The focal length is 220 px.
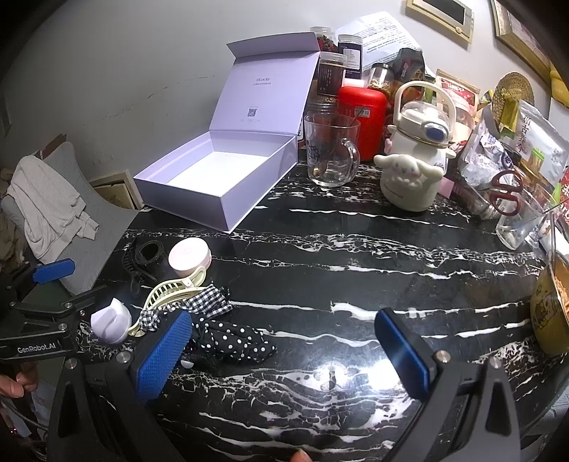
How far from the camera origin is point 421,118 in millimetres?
203

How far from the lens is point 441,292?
0.206 meters

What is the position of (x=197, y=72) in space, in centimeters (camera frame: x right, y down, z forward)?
(-25.8, -52.7, 47.1)

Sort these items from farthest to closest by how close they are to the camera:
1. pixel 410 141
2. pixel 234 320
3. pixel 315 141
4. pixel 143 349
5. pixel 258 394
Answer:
pixel 315 141 → pixel 410 141 → pixel 234 320 → pixel 258 394 → pixel 143 349

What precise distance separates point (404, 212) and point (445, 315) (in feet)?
0.581

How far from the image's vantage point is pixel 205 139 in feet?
1.469

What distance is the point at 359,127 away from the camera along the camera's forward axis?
277 millimetres

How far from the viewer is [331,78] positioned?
0.349 m

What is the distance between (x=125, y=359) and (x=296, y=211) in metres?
0.280

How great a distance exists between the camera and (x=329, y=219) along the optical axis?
29.9 centimetres

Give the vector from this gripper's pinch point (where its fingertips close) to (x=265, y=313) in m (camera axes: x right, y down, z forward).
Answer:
(-0.018, 0.030, 0.079)

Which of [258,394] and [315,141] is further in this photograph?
[315,141]

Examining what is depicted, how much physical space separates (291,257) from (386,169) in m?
0.184

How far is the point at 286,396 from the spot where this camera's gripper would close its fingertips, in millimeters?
93

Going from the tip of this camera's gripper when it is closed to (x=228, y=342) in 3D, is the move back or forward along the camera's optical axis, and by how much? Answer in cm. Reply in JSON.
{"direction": "forward", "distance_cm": 2.5}

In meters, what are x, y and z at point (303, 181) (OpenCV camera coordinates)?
(0.037, -0.113, 0.369)

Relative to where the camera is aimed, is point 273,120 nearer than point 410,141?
No

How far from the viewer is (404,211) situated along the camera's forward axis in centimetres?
30.7

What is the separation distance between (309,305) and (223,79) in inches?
25.68

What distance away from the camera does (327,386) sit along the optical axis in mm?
156

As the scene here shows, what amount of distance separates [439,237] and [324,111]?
342 mm

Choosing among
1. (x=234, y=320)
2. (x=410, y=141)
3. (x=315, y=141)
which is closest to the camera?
(x=234, y=320)

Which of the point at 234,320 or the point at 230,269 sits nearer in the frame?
the point at 234,320

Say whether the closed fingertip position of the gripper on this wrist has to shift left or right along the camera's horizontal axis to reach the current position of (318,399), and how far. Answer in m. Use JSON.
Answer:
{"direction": "right", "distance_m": 0.029}

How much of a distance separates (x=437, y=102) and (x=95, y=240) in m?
1.205

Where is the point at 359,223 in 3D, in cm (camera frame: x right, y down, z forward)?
(10.7, -3.2, 29.1)

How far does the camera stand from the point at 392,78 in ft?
1.106
